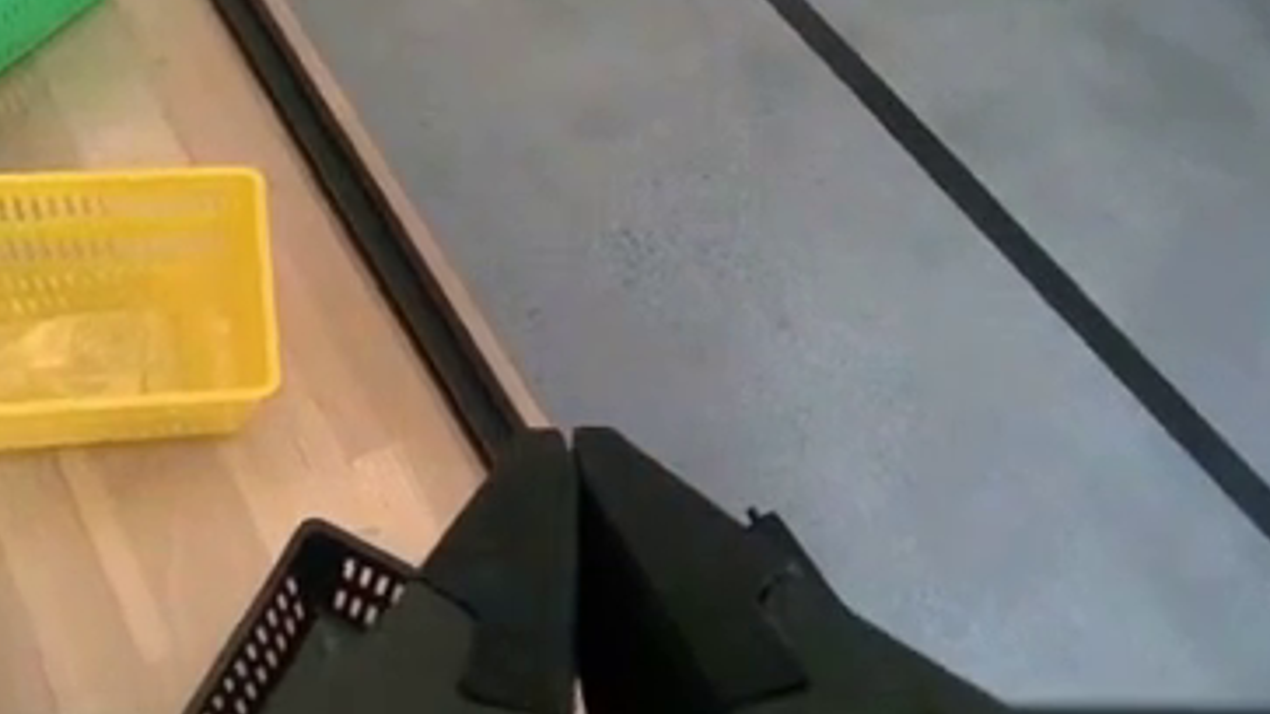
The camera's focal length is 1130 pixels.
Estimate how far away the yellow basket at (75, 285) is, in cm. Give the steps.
Physical size: about 11.3 cm
Opposite edges: (63, 176), (72, 442)
Apparent size = sqrt((72 - 63)^2 + (442 - 176)^2) = 266 px
Distance from the camera = focal length * physical size / apparent size = 1130 * 11.3 / 266 = 48.0 cm
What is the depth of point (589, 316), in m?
1.499
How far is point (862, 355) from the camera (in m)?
1.536
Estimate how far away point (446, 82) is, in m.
1.687
